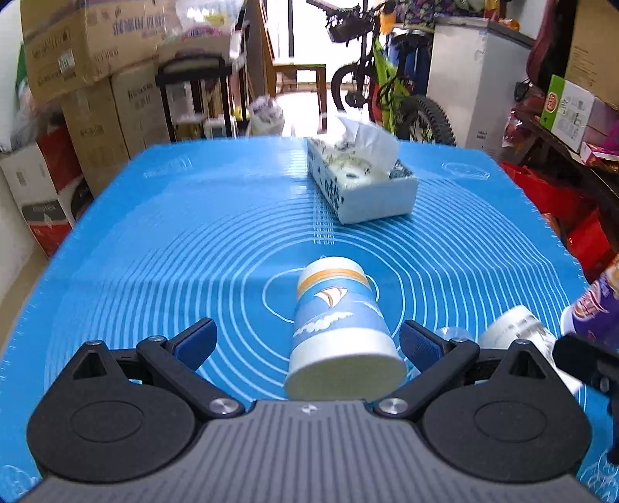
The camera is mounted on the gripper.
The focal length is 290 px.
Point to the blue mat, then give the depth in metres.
(174, 251), 0.275 m

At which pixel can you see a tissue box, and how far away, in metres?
(360, 186), 0.274 m

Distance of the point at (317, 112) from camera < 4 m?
yep

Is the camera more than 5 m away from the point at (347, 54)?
nope

